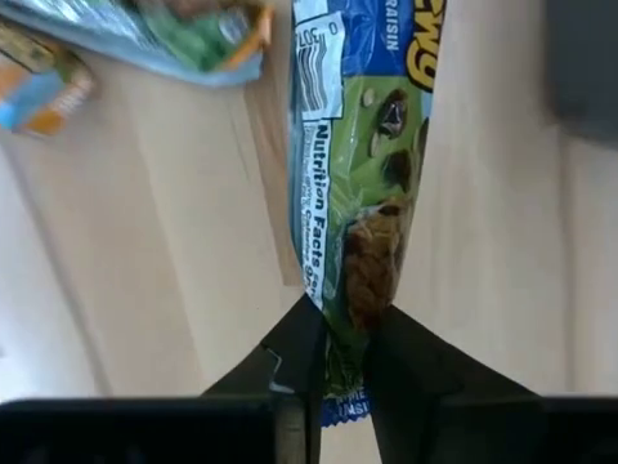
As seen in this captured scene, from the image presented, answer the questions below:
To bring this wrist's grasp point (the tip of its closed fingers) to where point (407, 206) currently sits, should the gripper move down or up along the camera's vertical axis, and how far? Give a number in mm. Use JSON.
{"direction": "up", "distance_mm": 25}

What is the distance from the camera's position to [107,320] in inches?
7.12

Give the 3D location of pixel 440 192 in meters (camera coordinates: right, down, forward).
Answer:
(0.052, -0.016, 0.166)

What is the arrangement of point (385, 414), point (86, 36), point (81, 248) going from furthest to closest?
point (81, 248)
point (86, 36)
point (385, 414)

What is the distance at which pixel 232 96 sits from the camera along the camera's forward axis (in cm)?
15.6

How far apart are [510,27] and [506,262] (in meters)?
0.09

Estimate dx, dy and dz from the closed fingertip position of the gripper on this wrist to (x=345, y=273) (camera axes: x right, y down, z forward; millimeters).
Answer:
(-1, -11, -23)

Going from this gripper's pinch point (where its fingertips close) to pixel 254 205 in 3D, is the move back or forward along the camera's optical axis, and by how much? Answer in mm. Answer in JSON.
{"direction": "forward", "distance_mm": 58}

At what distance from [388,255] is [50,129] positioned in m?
0.12

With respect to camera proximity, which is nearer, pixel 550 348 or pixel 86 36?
pixel 86 36

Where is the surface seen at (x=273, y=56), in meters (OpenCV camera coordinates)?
(-0.013, -0.064, 0.152)

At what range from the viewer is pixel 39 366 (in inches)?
7.35

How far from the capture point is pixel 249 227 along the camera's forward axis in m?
0.17

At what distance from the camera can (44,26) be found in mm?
139

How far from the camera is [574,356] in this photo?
0.19m

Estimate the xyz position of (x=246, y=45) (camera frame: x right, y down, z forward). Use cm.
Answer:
(-2.0, -6.0, 13.3)

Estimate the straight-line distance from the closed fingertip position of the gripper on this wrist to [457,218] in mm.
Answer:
83

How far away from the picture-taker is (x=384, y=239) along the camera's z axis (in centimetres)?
8.5

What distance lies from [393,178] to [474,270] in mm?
109

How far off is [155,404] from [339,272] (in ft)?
0.18

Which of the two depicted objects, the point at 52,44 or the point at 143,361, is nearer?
the point at 52,44

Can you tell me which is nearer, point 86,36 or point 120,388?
point 86,36

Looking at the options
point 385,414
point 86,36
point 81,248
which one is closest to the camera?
point 385,414

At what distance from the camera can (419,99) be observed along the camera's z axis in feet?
0.27

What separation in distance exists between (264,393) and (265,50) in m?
0.13

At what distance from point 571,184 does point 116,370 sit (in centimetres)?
20.9

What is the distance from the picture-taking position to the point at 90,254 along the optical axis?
173mm
